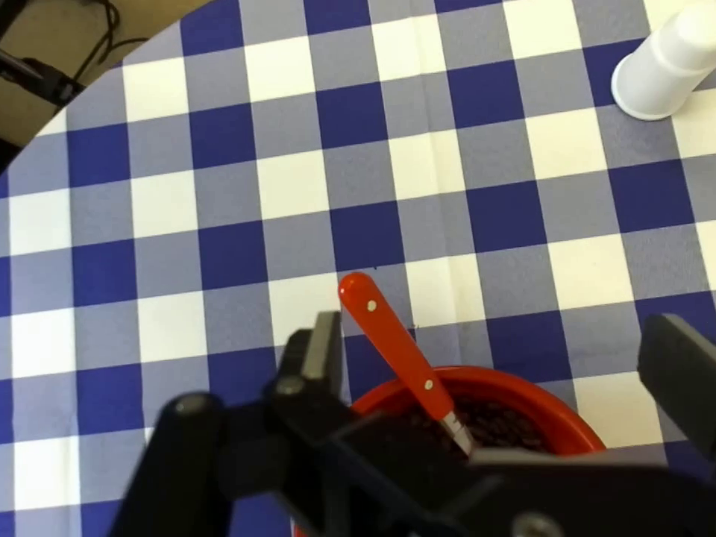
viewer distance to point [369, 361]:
13.2 in
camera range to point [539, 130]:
13.3 in
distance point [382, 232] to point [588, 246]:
4.9 in
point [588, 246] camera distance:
12.8 in
